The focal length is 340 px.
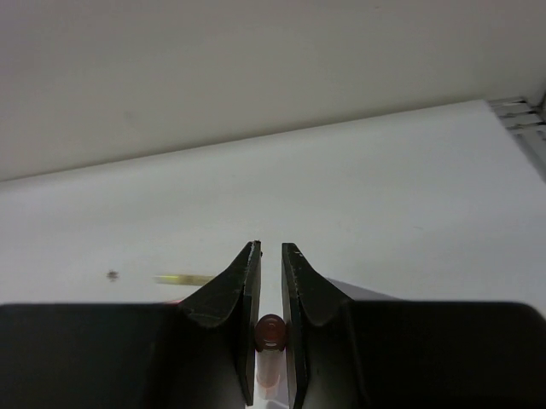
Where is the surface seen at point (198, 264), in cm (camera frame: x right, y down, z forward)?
(-10.1, 8.6, 47.2)

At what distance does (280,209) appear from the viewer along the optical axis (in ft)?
1.649

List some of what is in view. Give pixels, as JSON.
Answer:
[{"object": "thin red pen", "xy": [271, 333]}]

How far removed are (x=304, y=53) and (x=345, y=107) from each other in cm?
12.6

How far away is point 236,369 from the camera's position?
7.2cm

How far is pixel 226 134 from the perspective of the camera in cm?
62.1

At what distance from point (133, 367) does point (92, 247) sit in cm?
57.6

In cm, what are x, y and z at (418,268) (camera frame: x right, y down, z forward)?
(17.7, 7.9, 40.0)

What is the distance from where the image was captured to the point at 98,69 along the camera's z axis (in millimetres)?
513

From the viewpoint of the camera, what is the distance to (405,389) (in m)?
0.029

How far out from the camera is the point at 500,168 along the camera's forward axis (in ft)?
1.528

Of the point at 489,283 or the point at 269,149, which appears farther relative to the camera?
the point at 269,149

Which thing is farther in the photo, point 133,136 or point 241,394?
point 133,136

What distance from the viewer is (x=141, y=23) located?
1.513ft

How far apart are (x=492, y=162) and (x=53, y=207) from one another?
2.418 feet

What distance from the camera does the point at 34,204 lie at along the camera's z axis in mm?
635

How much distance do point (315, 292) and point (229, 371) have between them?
0.111ft

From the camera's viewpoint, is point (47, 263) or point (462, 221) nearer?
point (462, 221)
